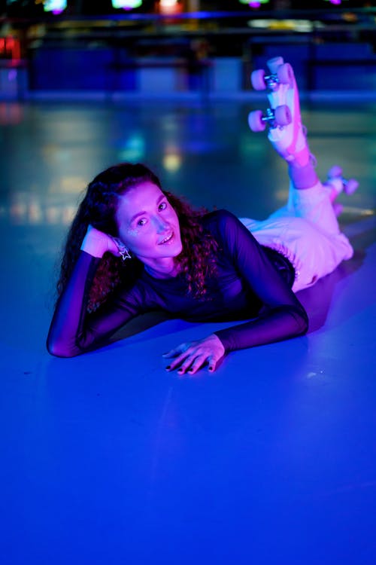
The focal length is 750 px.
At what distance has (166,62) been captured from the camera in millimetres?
10695

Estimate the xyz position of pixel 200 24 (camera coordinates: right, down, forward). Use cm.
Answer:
(19, -393, 1149)

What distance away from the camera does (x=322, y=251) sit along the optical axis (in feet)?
7.85

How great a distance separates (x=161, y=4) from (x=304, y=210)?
10.3 m

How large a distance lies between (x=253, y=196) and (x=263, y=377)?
2.12 m

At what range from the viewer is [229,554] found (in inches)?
44.1

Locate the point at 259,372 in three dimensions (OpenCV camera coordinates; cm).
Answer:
(16, 21, 175)

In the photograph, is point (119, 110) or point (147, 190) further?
point (119, 110)

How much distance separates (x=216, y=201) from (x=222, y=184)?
1.56 ft

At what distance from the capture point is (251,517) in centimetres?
120

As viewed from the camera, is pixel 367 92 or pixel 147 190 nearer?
pixel 147 190

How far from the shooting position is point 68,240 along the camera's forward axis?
6.24ft

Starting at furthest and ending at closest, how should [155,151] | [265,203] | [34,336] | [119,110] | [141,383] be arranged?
[119,110] > [155,151] > [265,203] > [34,336] > [141,383]

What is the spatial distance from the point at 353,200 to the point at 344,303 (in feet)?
5.31

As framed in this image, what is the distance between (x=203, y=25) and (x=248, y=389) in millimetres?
10589

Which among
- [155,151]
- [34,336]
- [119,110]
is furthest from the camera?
[119,110]

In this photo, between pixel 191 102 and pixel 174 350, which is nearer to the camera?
pixel 174 350

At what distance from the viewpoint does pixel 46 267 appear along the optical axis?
2.63 m

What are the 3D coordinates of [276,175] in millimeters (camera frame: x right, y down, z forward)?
(512, -620, 4359)

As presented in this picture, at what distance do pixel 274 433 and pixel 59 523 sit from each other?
0.47m

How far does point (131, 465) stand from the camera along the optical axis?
4.45 ft

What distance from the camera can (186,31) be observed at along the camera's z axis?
1106 centimetres

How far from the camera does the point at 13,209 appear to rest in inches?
140
